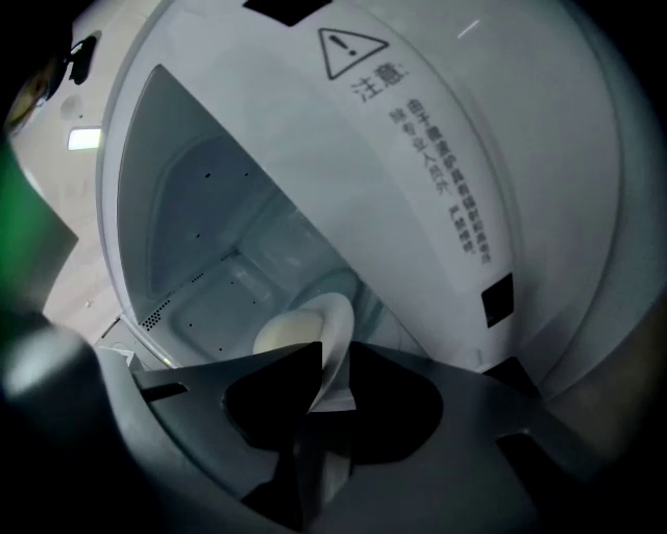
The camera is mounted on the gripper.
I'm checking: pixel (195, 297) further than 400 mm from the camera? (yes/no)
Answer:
no
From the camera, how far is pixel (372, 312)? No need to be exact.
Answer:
approximately 13 cm
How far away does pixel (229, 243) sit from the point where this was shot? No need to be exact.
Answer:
approximately 29 cm
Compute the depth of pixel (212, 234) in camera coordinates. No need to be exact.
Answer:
approximately 21 cm
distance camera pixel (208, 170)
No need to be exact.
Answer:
approximately 11 cm
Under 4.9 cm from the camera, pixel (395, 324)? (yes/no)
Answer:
no
